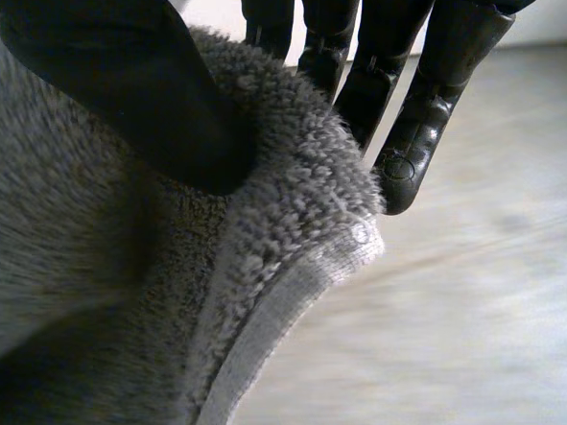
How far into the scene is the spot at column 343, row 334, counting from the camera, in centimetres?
Its depth is about 61.1 cm.
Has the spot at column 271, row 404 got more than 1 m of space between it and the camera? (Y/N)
N
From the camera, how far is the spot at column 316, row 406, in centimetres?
54.0 cm from the camera.
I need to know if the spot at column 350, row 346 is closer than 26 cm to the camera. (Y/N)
N
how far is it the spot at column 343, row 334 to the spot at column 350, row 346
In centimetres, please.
Around 2.1 cm, point to point.
